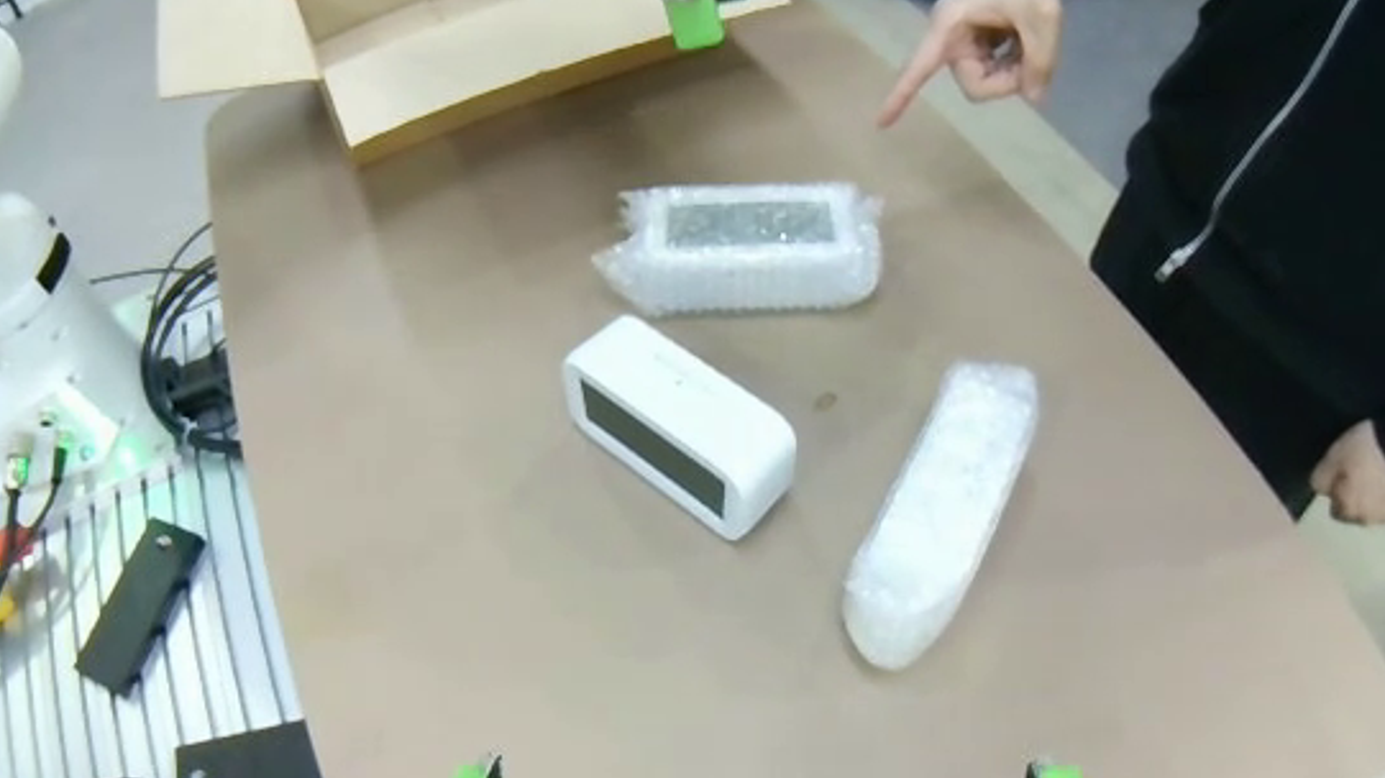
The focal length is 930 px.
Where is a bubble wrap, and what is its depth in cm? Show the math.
Location: (915, 564)
Edges: (891, 488), (990, 537)
Size in pixels = √((990 - 891)² + (537 - 488)²) = 110 px
Physical size ≈ 5.4 cm
Distance from the camera = focal length · physical size / size in pixels = 930 · 5.4 / 110 = 45.7 cm
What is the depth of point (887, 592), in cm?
43.0
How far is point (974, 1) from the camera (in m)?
0.50
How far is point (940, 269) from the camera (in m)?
0.63
